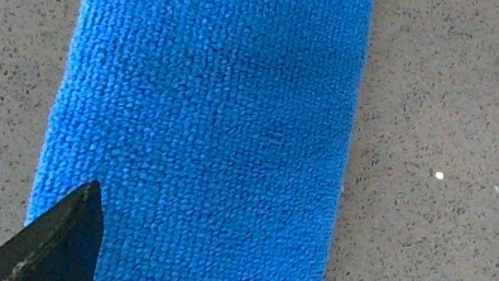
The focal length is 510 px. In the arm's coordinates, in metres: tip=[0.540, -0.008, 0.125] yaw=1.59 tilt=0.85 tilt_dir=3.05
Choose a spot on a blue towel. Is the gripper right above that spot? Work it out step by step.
Blue towel: at (205, 101)
Spot straight below the gripper: (262, 221)
Offset right in the picture ≈ -0.018 m
Offset up in the picture ≈ 0.034 m
Picture right, in the arm's axes = (cos(yaw), sin(yaw)) = (cos(1.59), sin(1.59)) = (-0.019, 1.000)
Picture up, in the arm's axes = (-sin(yaw), cos(yaw)) = (-1.000, -0.019)
Move = offset right · picture right + offset up · picture up = -0.018 · (-0.019, 1.000) + 0.034 · (-1.000, -0.019) = (-0.034, -0.019) m
Goal = tip + move = (0.540, -0.008) + (-0.034, -0.019) = (0.506, -0.027) m
Distance to move = √((-0.034)² + (-0.019)²) = 0.039 m
Lined up (within 0.02 m)? 0.039 ≥ 0.02, so no
